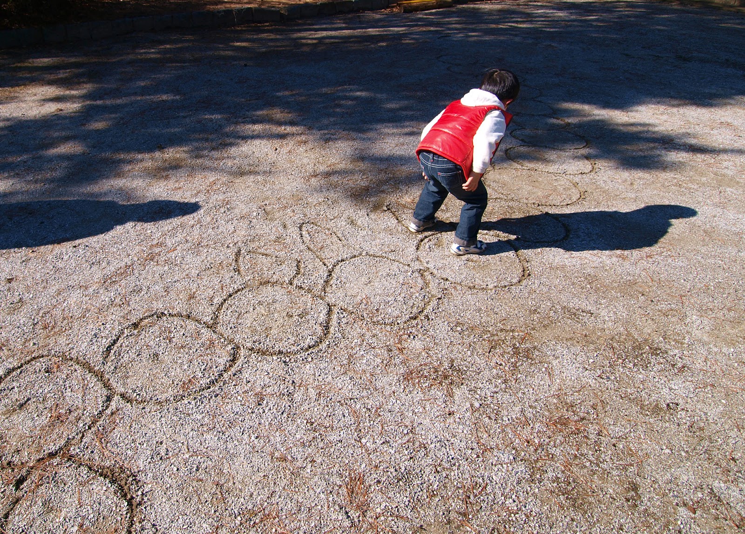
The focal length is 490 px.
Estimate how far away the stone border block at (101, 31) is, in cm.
652.3
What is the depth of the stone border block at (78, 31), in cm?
639.1
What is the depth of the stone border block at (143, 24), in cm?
685.2
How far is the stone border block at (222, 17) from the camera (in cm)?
732.8
